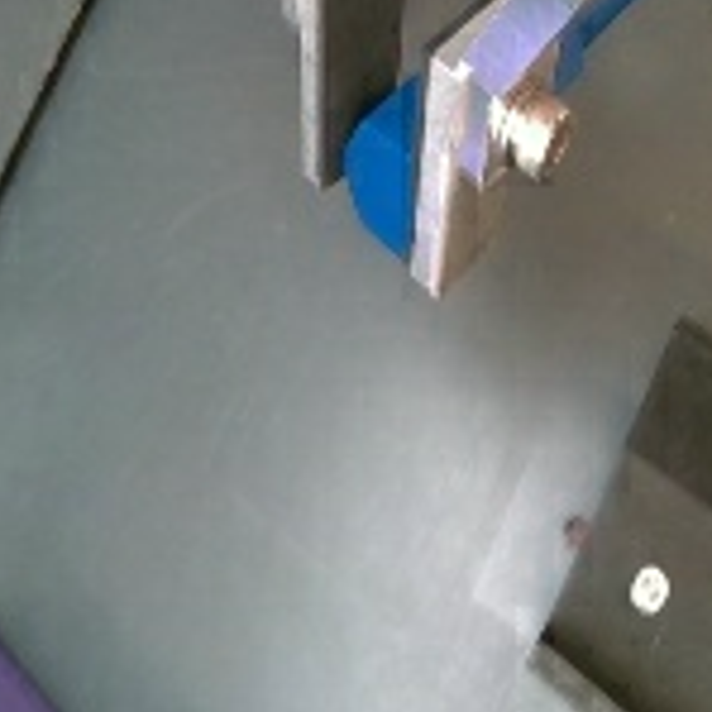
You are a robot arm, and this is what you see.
<question>Give me the depth of the surface at 193,136. Answer in cm. A rough figure will do. Say it as you would aloud.</question>
<answer>Thirty-two centimetres</answer>
<question>Give me the depth of the surface at 150,403. Answer in cm. A rough figure will do. Say it as you would aloud.</question>
<answer>Thirty centimetres</answer>
<question>Give me the depth of the surface at 360,379. Answer in cm. A rough figure will do. Say it as you would aloud.</question>
<answer>Twenty-eight centimetres</answer>
<question>Give me the depth of the surface at 236,265. Answer in cm. A rough figure will do. Say it as you would aloud.</question>
<answer>Thirty centimetres</answer>
<question>Give me the depth of the surface at 83,7. Answer in cm. A rough figure will do. Say it as you would aloud.</question>
<answer>Thirty-four centimetres</answer>
